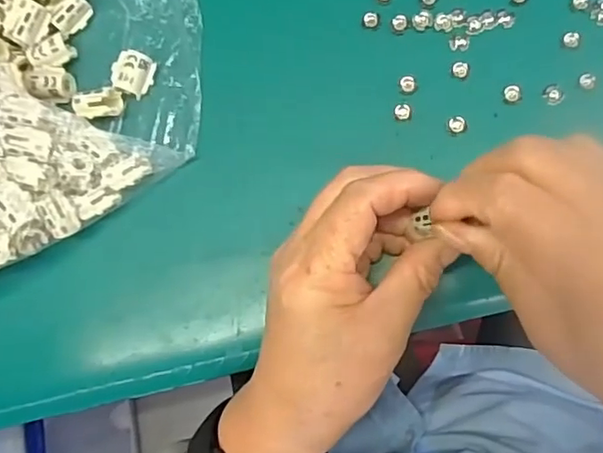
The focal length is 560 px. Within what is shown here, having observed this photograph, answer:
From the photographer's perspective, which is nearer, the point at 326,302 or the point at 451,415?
the point at 326,302

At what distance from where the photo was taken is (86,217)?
305 millimetres

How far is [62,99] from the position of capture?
320 mm

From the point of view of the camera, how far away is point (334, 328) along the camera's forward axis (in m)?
0.22

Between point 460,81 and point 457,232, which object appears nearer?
point 457,232

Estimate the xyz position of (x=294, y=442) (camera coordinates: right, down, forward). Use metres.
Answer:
(-0.002, 0.089, 0.234)

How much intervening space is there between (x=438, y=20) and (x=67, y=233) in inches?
8.64

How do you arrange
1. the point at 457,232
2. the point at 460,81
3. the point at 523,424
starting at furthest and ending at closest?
the point at 523,424 > the point at 460,81 > the point at 457,232

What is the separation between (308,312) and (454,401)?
24.8 centimetres

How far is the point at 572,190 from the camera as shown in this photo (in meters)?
0.18

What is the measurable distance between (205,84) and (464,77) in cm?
13.7

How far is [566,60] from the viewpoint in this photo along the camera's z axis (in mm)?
271

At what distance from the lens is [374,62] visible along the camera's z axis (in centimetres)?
29.4

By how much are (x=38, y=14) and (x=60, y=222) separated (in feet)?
0.37

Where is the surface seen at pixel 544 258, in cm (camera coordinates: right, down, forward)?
(8.0, 1.1, 17.7)

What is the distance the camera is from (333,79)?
0.30 m

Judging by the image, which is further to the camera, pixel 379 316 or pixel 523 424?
pixel 523 424

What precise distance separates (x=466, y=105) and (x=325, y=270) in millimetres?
127

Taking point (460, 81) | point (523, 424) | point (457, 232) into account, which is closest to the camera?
point (457, 232)

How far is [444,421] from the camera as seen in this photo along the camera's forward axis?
39.8 cm

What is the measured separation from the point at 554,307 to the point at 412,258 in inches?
2.51

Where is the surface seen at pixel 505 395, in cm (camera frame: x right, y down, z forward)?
(15.4, 12.7, 40.9)

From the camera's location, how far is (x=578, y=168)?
0.18 metres
